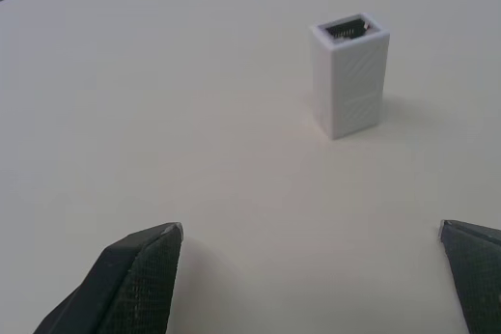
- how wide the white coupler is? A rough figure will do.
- 24 mm.
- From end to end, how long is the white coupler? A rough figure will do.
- 38 mm.
